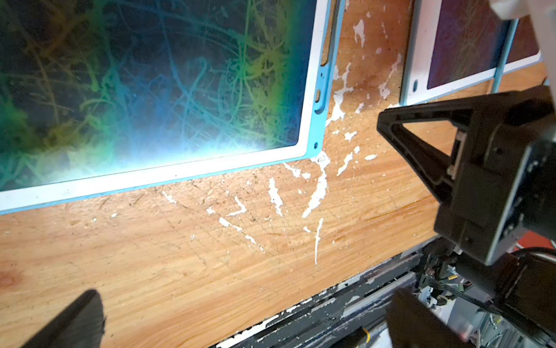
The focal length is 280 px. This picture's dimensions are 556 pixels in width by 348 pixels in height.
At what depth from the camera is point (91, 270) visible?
16.2 cm

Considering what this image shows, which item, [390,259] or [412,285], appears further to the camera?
[412,285]

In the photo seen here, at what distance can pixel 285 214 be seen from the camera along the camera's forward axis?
240mm

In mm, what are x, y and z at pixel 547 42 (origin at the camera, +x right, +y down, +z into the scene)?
(131, -61, 152)

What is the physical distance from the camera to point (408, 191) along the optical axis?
342 mm

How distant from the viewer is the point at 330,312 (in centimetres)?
35.0

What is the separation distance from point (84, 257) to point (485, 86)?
1.378 ft

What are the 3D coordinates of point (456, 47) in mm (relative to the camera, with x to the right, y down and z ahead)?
(167, -114, 283)

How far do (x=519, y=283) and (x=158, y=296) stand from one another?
456mm

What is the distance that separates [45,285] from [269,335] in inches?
8.23

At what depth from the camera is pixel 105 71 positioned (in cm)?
12.2

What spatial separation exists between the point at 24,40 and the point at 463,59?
353 mm

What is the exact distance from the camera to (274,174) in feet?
0.709

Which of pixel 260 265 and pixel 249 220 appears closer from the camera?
pixel 249 220

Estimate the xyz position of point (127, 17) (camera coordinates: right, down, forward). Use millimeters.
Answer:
(-70, -68, 119)

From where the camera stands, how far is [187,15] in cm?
13.4

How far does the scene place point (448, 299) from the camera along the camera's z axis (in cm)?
54.7

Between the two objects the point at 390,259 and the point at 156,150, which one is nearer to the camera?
the point at 156,150

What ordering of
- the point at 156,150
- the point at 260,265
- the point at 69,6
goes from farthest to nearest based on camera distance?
the point at 260,265, the point at 156,150, the point at 69,6

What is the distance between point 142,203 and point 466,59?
1.066ft

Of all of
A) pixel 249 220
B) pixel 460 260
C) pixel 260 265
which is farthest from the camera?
pixel 460 260

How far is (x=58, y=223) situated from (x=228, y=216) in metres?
0.103

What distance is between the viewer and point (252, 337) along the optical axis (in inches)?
11.19
